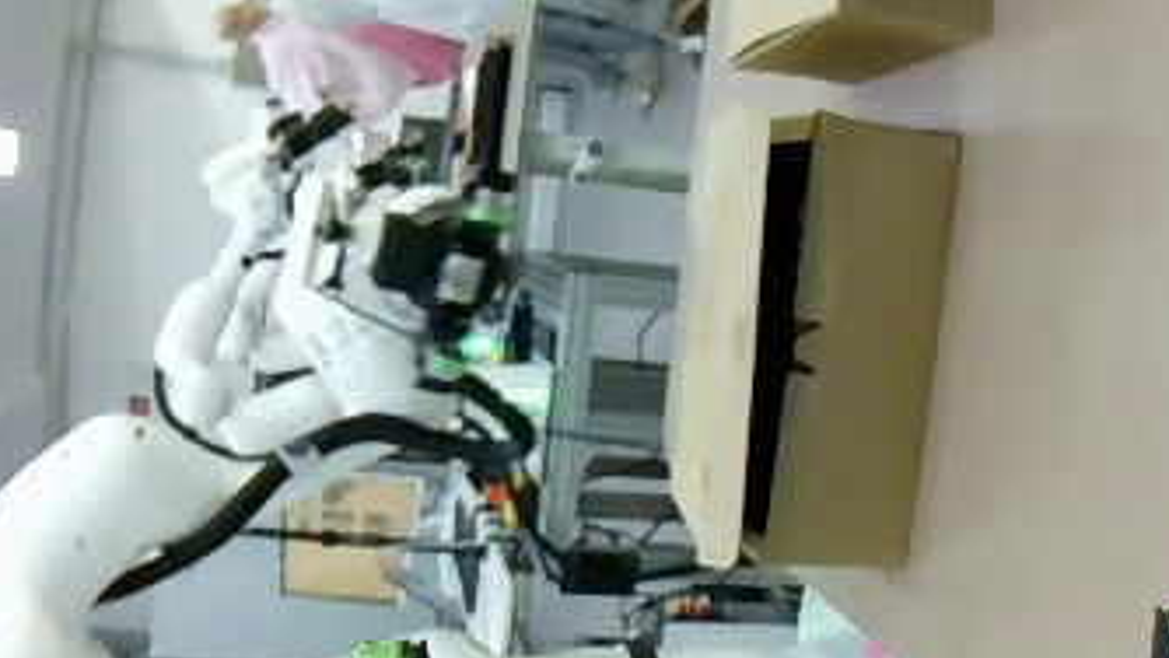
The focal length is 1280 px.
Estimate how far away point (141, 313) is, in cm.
542.6
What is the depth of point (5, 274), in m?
4.286
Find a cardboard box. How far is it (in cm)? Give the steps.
Location: (820, 215)
Endpoints: (776, 562), (831, 118)
Apparent size = sqrt((831 - 776)**2 + (562 - 118)**2) = 447 px
Real size ~ 23.4 cm
Depth = focal length * real size / apparent size = 1280 * 23.4 / 447 = 67.0 cm
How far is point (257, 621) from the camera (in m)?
5.086
